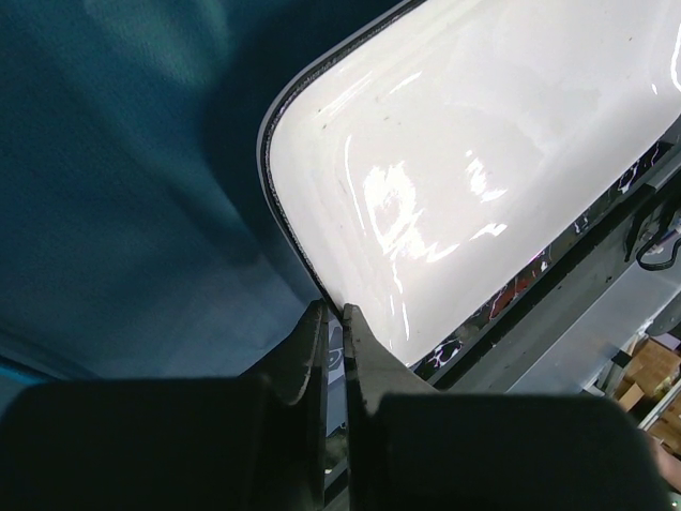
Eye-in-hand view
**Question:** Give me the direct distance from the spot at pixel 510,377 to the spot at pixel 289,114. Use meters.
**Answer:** Around 0.406 meters.

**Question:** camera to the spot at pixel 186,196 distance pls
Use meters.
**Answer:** Around 0.122 meters.

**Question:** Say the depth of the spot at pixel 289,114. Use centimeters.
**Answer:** Around 9.9 centimeters.

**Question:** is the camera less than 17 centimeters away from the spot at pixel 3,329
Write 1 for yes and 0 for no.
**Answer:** 1

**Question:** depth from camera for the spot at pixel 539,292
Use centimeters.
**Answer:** Around 35.5 centimeters.

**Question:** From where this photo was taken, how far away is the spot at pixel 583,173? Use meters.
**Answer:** Around 0.220 meters.

